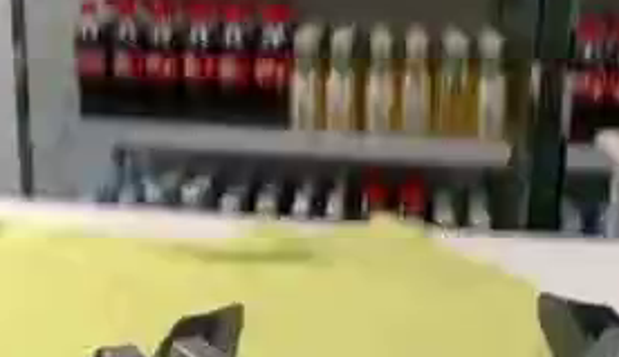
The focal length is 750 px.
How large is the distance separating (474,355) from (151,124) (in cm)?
115.4

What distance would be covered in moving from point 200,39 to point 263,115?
0.187 m

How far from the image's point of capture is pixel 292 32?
56.72 inches

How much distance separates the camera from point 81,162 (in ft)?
5.023

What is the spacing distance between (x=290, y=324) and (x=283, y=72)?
1.043 m

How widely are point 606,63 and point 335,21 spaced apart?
1.683 ft

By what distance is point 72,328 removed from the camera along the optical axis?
409 millimetres

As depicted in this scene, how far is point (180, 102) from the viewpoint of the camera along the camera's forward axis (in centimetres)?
147.6

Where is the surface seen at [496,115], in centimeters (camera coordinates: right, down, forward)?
(35.9, -12.0, 138.9)

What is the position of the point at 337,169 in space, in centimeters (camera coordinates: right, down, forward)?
(5.9, -1.9, 147.6)

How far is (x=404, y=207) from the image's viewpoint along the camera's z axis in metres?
1.461

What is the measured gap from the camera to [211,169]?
1531 millimetres

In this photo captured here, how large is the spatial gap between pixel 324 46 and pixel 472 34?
0.932 feet

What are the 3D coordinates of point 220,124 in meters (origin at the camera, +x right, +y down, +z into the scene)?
(-0.168, -0.105, 1.466)

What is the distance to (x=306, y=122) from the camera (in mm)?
1452

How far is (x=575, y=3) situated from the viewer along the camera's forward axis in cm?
122.1

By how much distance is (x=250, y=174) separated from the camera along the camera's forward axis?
1523 millimetres

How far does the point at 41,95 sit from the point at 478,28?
115.3 centimetres
